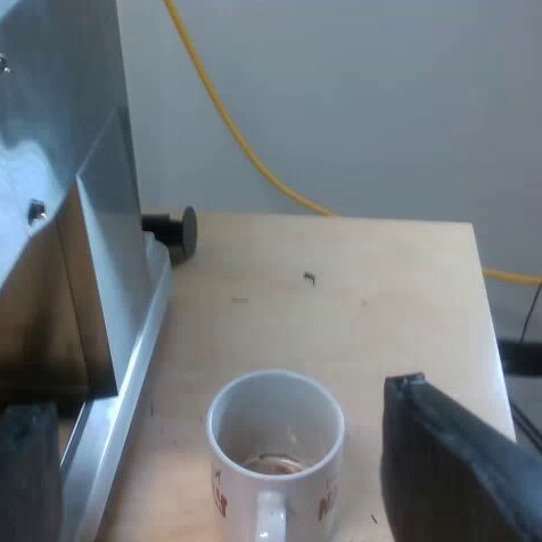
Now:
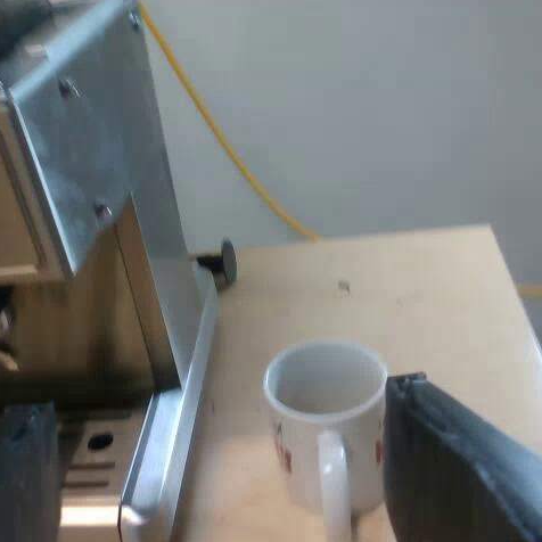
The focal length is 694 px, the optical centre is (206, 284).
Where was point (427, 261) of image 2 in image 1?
[402, 258]
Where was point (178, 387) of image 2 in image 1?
[114, 395]
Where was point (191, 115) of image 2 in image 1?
[168, 42]
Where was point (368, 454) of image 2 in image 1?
[315, 511]
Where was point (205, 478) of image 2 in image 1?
[133, 497]
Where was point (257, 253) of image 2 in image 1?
[222, 222]
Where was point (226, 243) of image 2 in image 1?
[188, 211]
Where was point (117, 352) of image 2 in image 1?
[48, 349]
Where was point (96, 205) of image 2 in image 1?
[28, 207]
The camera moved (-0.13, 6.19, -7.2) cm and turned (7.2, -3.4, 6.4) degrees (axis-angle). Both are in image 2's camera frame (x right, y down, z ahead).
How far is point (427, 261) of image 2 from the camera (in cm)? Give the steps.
In image 1: (402, 258)
Lens distortion: small
Corrected for the turn = (402, 258) rotated by (-7.2, 3.4, -6.4) degrees = (448, 321)
Disparity in y = 321 - 261 = 60 px
Pixels from centre = 321 - 284 = 37 px
Depth = (focal length × move down - pixels from centre × move ahead) / disparity = (694 × 6.19 - 37 × (-7.2)) / 60 = (4295.86 - (-266.4)) / 60 = 4562.26 / 60 = 76.0 cm
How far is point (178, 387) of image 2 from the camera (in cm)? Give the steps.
In image 1: (114, 395)
Lens distortion: small
Corrected for the turn = (114, 395) rotated by (-7.2, 3.4, -6.4) degrees = (172, 493)
Disparity in y = 493 - 387 = 106 px
Pixels from centre = 493 - 284 = 209 px
Depth = (focal length × move down - pixels from centre × move ahead) / disparity = (694 × 6.19 - 209 × (-7.2)) / 106 = (4295.86 - (-1504.8)) / 106 = 5800.66 / 106 = 54.7 cm
